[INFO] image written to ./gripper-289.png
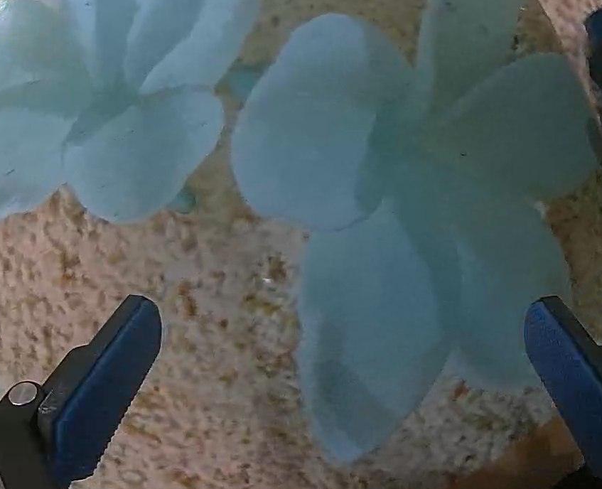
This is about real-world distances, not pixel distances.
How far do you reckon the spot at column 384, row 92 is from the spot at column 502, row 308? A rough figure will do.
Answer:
11cm
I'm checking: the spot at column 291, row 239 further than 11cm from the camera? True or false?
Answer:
true
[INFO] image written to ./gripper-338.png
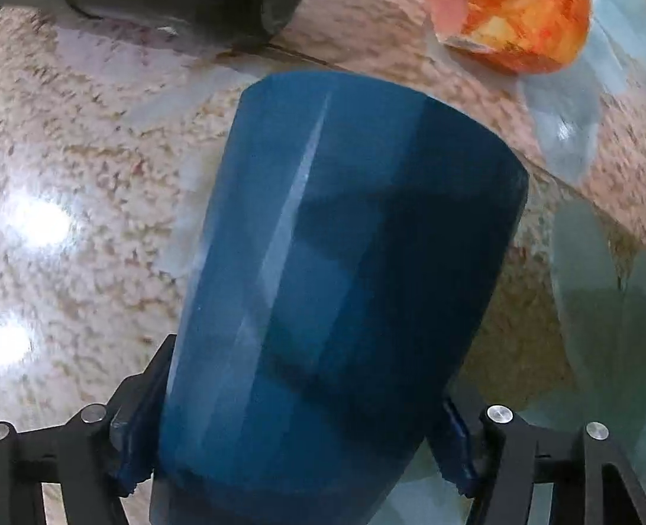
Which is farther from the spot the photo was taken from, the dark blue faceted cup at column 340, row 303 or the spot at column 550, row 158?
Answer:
the spot at column 550, row 158
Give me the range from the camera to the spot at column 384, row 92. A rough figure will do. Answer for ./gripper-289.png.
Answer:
17cm
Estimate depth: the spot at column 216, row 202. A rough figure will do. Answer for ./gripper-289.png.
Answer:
17cm
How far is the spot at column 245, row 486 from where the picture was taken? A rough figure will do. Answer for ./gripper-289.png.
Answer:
18cm
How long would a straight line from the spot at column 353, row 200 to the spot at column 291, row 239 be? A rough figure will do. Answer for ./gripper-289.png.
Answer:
3cm
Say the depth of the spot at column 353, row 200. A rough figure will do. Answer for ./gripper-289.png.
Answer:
18cm
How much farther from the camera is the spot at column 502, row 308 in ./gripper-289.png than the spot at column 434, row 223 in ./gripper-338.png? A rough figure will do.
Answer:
12cm
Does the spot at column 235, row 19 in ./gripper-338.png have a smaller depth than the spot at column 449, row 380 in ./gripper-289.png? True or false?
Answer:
true
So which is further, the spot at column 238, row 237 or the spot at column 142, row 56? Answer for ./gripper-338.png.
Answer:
the spot at column 142, row 56
